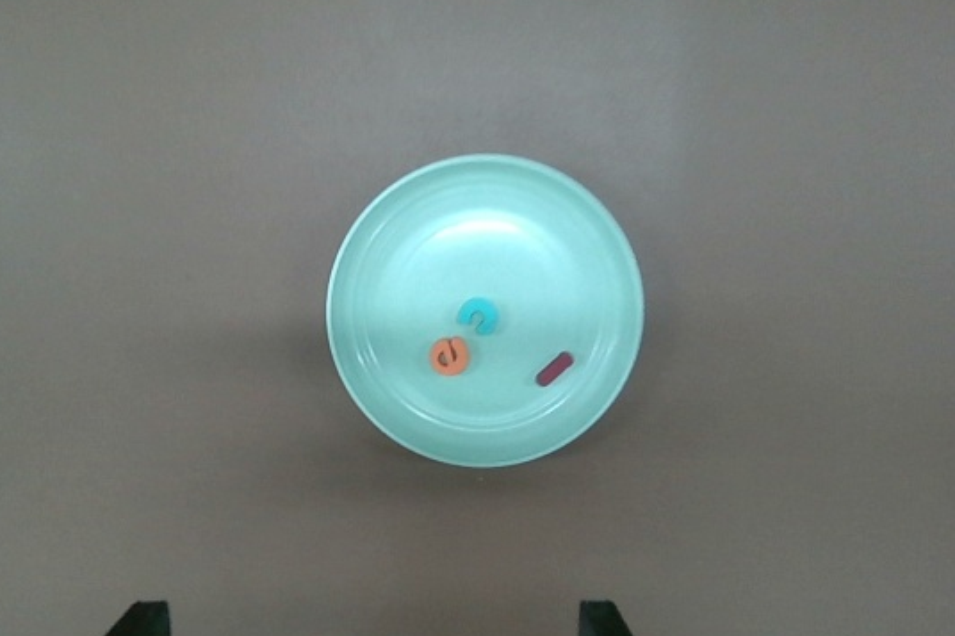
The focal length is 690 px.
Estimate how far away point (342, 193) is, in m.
0.447
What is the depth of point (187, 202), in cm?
45.3
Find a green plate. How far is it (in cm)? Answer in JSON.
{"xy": [489, 259], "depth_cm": 44.4}
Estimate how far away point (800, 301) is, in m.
0.445
